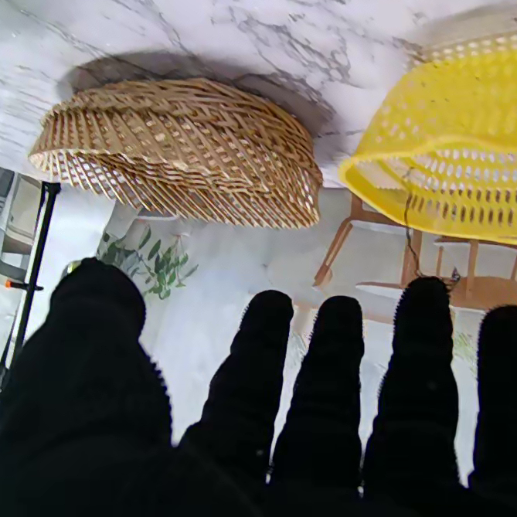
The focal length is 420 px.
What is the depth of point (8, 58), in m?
0.351
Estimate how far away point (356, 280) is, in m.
0.772
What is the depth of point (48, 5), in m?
0.261
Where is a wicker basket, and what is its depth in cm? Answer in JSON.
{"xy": [183, 147], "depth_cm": 29.2}
